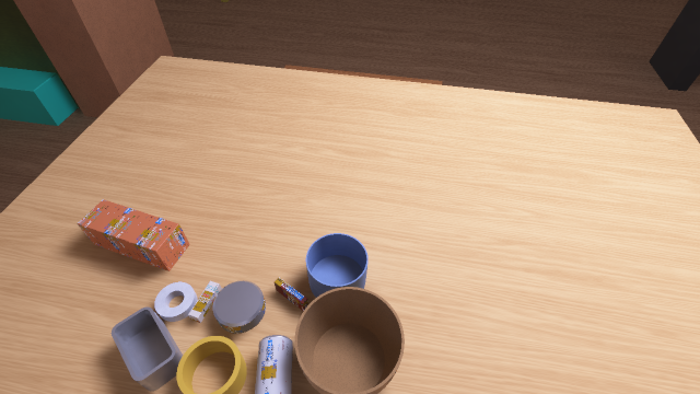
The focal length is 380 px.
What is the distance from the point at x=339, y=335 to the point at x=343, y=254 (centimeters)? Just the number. 15.7
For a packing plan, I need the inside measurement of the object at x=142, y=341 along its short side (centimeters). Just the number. 5.4
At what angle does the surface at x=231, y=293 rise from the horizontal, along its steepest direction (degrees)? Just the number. 0
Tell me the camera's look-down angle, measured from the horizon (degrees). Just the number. 48
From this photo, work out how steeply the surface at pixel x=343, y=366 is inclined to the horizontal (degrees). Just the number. 0
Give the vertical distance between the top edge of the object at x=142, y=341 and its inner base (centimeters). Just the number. 4.8
